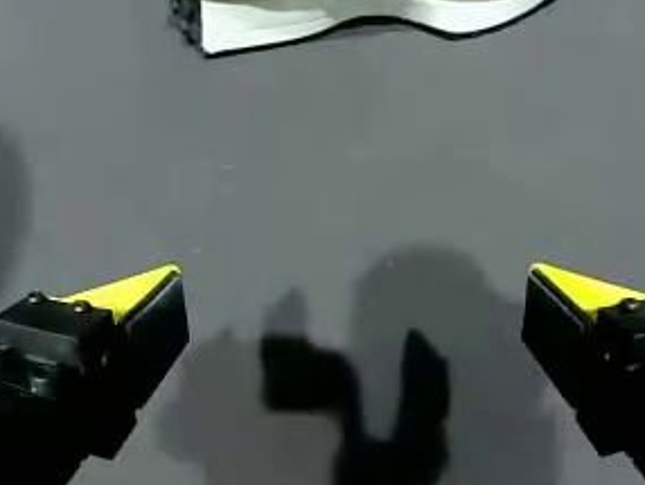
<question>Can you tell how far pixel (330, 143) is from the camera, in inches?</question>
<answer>10.1 in.</answer>
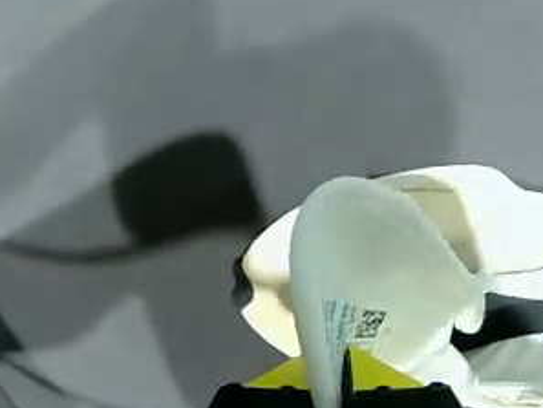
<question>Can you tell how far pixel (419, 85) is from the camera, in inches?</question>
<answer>7.9 in.</answer>
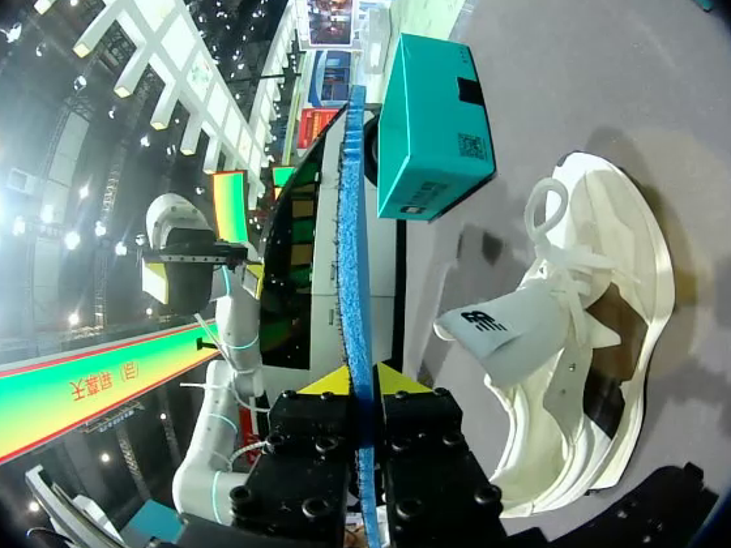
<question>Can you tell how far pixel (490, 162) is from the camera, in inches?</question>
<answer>14.6 in.</answer>
